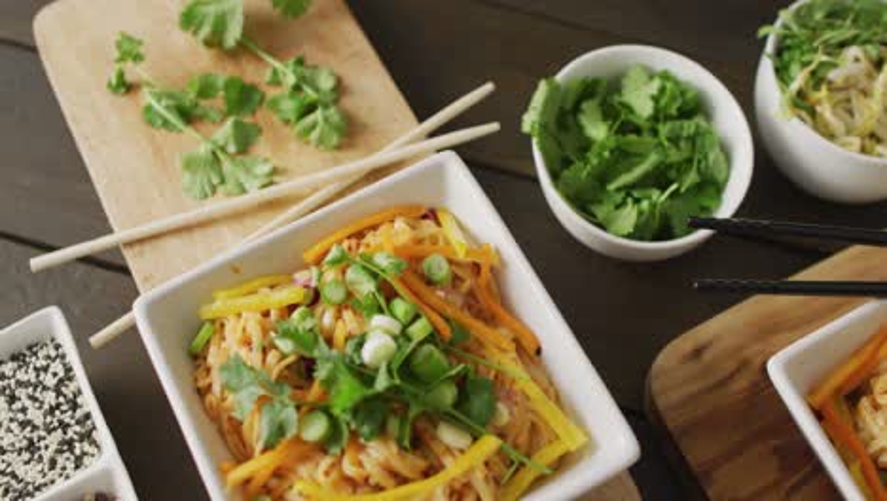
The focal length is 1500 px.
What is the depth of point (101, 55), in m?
0.749
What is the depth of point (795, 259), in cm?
75.8
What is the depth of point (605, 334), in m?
0.737
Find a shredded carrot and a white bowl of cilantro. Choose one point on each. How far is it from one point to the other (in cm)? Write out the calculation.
Shredded carrot: pixel (357, 228), depth ≈ 65.5 cm
White bowl of cilantro: pixel (637, 150), depth ≈ 72.7 cm
Difference in the image plane ≈ 13.8 cm
Depth difference = 72.7 − 65.5 = 7.2 cm
Total distance = √(difference in the image plane² + depth difference²) = √(13.8² + 7.2²) = 15.6 cm
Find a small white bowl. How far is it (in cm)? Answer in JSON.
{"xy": [715, 112], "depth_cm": 74.2}
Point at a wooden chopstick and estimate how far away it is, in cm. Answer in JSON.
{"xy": [258, 198], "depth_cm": 70.9}
